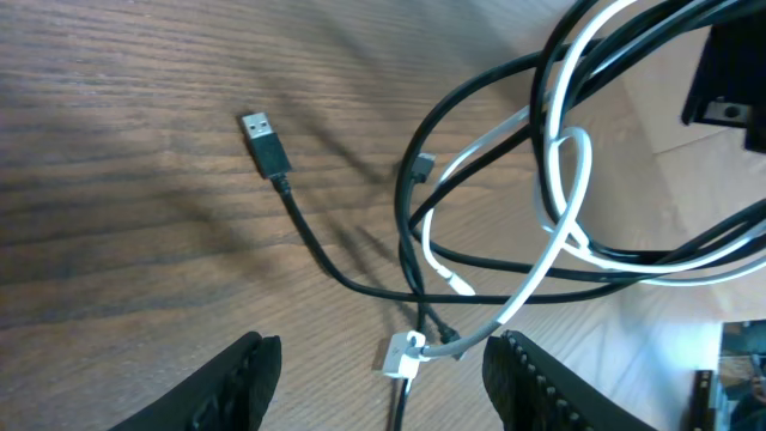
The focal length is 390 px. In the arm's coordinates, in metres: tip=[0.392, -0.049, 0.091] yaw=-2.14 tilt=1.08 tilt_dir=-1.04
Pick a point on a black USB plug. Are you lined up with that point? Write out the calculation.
Black USB plug: pixel (265, 145)
Going straight down, the gripper lands at: (229, 371)
Error right in the image ~ -0.006 m (measured parallel to the ground, though from here the point appears right of the landing spot)
Error up in the image ~ 0.109 m
Image right, in the arm's axes = (cos(yaw), sin(yaw)) = (cos(-2.14), sin(-2.14)) = (-0.539, -0.842)
Image up, in the arm's axes = (-sin(yaw), cos(yaw)) = (0.842, -0.539)
Move = error right * image right + error up * image up = -0.006 * (-0.539, -0.842) + 0.109 * (0.842, -0.539) = (0.095, -0.054) m
Target = tip + move = (0.392, -0.049) + (0.095, -0.054) = (0.487, -0.103) m
Distance to move = sqrt(0.095**2 + (-0.054)**2) = 0.109 m
Lined up (within 0.02 m)? 0.109 >= 0.02, so no
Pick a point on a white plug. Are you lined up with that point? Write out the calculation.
White plug: pixel (400, 364)
Going straight down, the gripper lands at: (229, 371)
Error right in the image ~ 0.084 m
Error up in the image ~ 0.008 m
Image right, in the arm's axes = (cos(yaw), sin(yaw)) = (cos(-2.14), sin(-2.14)) = (-0.539, -0.842)
Image up, in the arm's axes = (-sin(yaw), cos(yaw)) = (0.842, -0.539)
Move = error right * image right + error up * image up = 0.084 * (-0.539, -0.842) + 0.008 * (0.842, -0.539) = (-0.039, -0.075) m
Target = tip + move = (0.392, -0.049) + (-0.039, -0.075) = (0.353, -0.124) m
Distance to move = sqrt((-0.039)**2 + (-0.075)**2) = 0.085 m
Lined up (within 0.02 m)? 0.085 >= 0.02, so no
